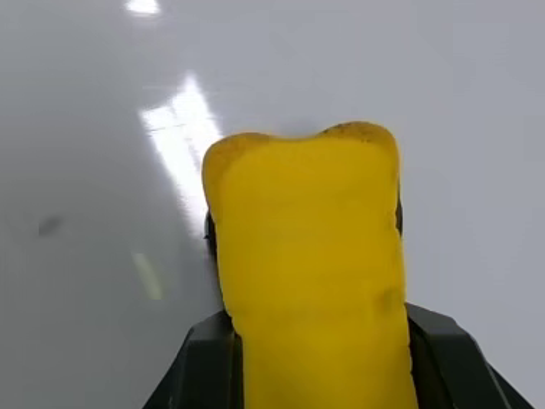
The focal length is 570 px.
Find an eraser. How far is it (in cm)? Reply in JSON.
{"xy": [315, 365], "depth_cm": 7.8}
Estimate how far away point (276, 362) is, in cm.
8.0
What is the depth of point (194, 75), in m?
0.121
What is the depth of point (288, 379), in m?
0.078
